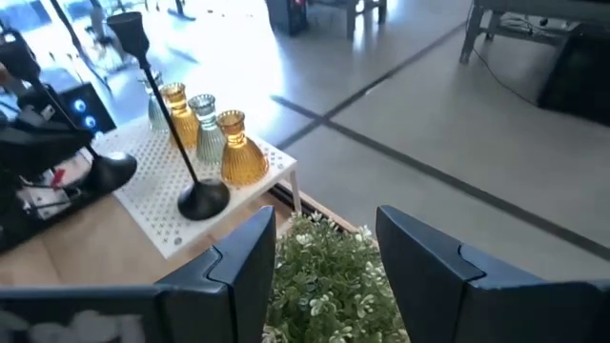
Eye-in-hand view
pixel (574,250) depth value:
52.9 inches
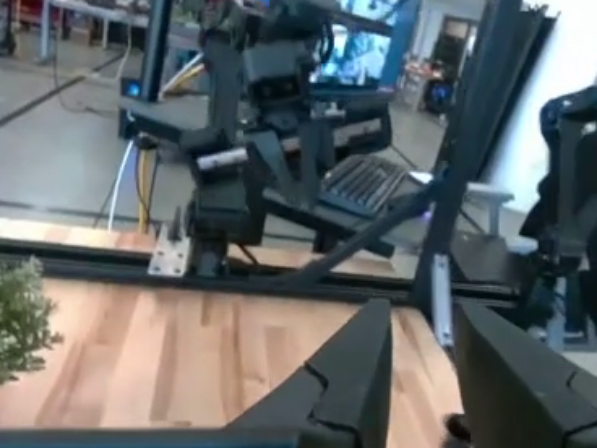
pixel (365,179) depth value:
42.8 inches
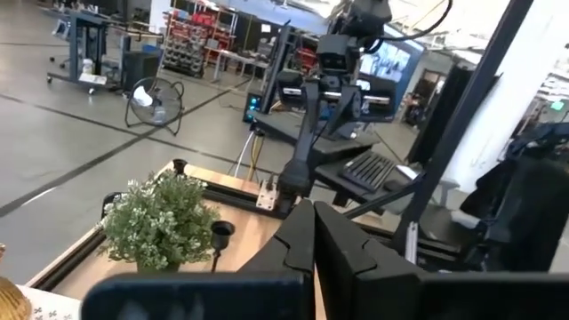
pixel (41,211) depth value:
57.7 inches
